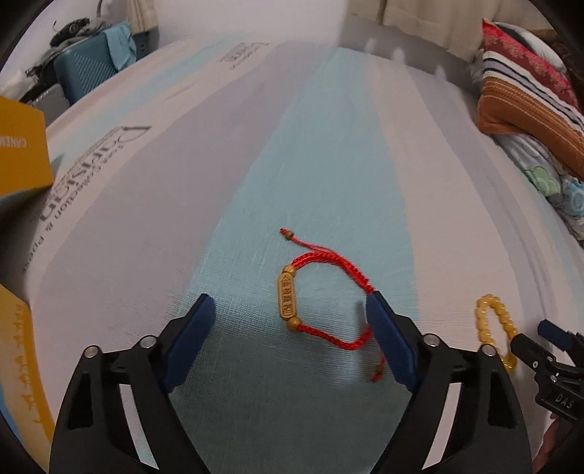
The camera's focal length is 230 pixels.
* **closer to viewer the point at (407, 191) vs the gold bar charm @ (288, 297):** the gold bar charm @ (288, 297)
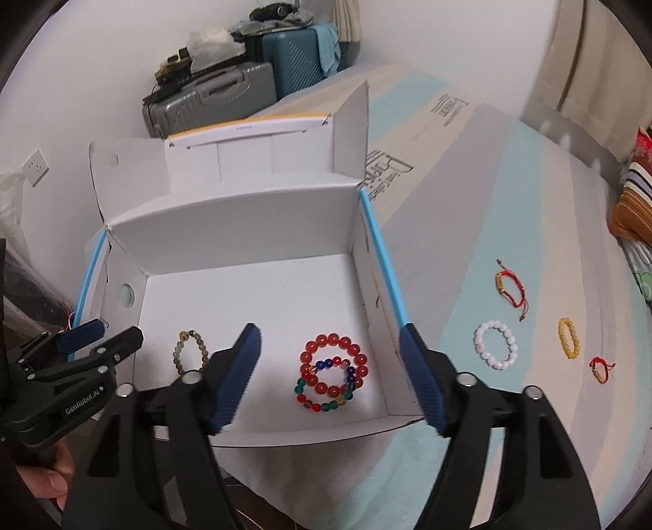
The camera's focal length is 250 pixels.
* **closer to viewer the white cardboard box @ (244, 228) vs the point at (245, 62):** the white cardboard box @ (244, 228)
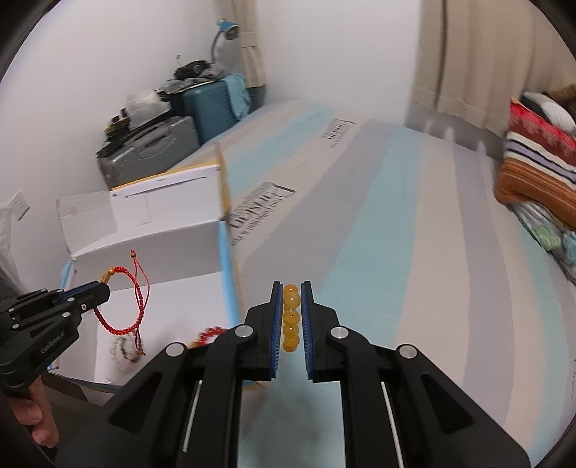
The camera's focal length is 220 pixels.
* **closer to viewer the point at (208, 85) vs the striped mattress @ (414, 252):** the striped mattress @ (414, 252)
